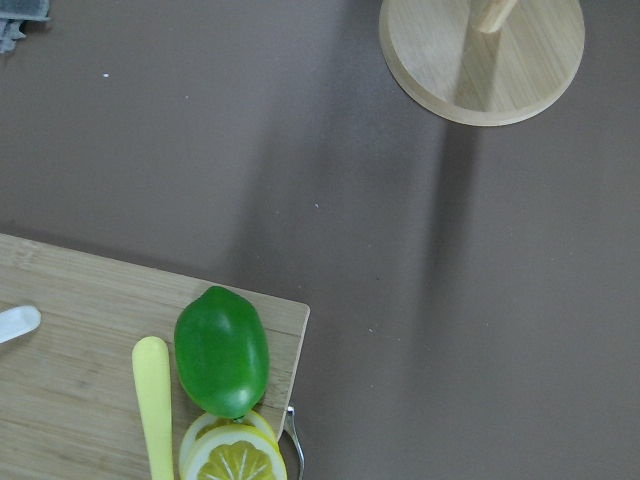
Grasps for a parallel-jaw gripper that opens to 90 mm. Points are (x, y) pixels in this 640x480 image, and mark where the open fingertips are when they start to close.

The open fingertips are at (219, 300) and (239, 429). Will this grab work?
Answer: No

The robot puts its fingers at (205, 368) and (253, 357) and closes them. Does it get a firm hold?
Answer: No

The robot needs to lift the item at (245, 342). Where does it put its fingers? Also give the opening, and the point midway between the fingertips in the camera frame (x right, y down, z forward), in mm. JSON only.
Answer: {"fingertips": [[168, 357], [287, 341]], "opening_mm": 70, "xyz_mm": [-55, 65, 272]}

